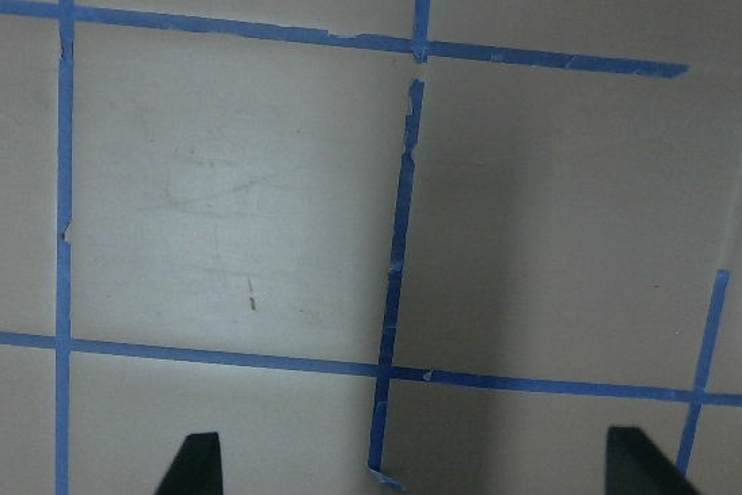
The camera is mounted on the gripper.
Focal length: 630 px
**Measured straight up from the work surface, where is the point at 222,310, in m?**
0.000 meters.

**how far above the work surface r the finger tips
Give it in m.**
0.296 meters.

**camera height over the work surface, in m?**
0.441 meters.

